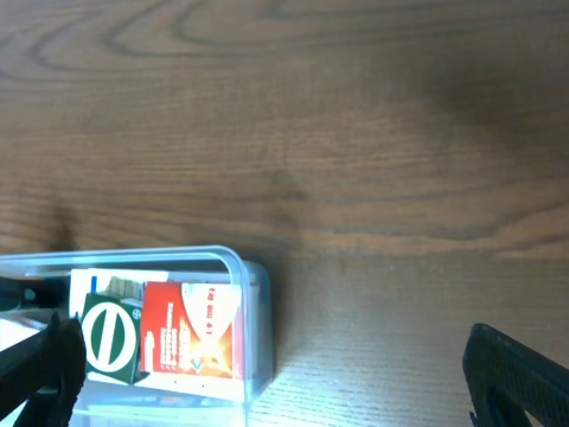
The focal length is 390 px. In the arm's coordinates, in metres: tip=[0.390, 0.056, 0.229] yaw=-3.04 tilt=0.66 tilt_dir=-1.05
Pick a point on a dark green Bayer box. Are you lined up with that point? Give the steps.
Dark green Bayer box: at (109, 316)
Where the gripper would land, going straight down: (362, 300)
Gap right in the image ≈ -0.202 m
Gap up in the image ≈ -0.014 m
Image right, in the arm's axes = (cos(yaw), sin(yaw)) = (cos(-3.04), sin(-3.04)) = (-0.995, -0.101)
Image up, in the arm's axes = (-sin(yaw), cos(yaw)) = (0.101, -0.995)
Move = gap right * image right + gap up * image up = -0.202 * (-0.995, -0.101) + (-0.014) * (0.101, -0.995) = (0.200, 0.034) m
Goal = tip + move = (0.390, 0.056) + (0.200, 0.034) = (0.590, 0.090) m
Length of the move = sqrt(0.200^2 + 0.034^2) = 0.203 m
Lined up (within 0.02 m)? 0.203 >= 0.02, so no
